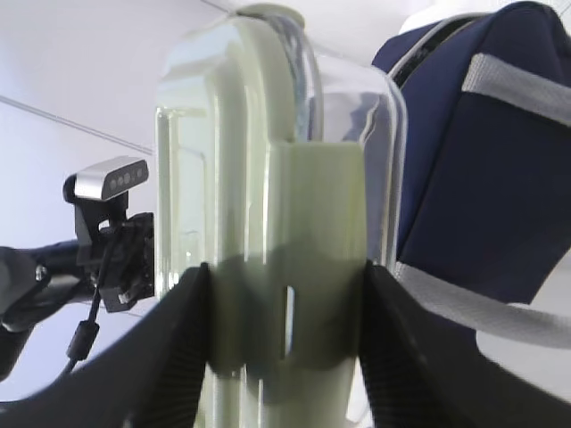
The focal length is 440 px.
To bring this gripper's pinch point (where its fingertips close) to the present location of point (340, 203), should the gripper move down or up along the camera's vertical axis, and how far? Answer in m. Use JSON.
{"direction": "up", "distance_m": 0.024}

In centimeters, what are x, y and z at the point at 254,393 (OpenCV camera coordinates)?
(-0.8, 4.7, 10.4)

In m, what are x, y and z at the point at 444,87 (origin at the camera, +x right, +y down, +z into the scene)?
(0.082, -0.057, 0.229)

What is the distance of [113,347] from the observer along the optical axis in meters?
0.08

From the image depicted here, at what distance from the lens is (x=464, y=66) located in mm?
219

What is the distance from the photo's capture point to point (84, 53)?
969 millimetres

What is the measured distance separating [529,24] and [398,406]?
0.21 metres

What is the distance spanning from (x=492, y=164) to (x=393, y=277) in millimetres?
142

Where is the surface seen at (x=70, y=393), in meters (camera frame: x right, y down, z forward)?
(-0.031, 0.028, 0.063)

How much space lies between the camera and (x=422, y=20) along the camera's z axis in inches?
29.41

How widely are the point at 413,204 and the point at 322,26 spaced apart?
0.85 m

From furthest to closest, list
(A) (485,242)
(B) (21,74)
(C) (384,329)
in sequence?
(B) (21,74) → (A) (485,242) → (C) (384,329)

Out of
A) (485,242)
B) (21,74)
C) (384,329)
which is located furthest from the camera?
(21,74)

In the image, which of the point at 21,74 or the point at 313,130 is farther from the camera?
the point at 21,74

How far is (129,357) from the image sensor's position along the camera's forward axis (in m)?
0.07

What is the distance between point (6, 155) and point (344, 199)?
43.50 inches

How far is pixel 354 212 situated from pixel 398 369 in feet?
0.11

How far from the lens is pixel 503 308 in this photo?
0.22 metres

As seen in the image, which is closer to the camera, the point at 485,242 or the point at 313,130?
the point at 313,130

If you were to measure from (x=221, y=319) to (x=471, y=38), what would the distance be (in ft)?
0.63

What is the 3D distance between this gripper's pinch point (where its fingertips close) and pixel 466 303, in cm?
13.6

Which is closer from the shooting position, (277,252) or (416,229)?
(277,252)

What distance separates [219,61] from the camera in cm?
10.7

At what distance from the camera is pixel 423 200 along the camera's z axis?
0.23 meters

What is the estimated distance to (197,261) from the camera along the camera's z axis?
12.7cm

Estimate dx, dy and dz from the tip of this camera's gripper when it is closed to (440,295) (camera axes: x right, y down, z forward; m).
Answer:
(0.078, 0.024, 0.100)

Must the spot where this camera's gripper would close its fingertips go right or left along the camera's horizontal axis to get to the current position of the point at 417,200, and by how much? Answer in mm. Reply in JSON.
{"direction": "right", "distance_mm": 71}
